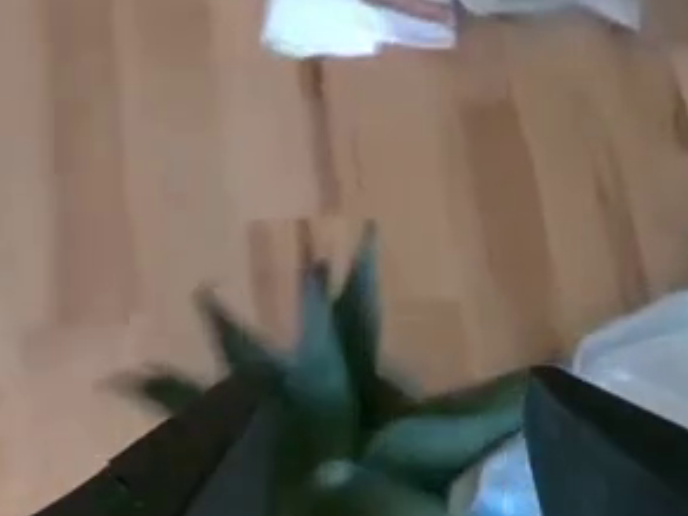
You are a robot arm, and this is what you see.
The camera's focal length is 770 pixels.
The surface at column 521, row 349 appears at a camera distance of 32.2 centimetres.
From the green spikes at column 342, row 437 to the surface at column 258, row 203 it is 14.3 centimetres.
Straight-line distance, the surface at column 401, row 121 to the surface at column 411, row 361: 10.7 centimetres.
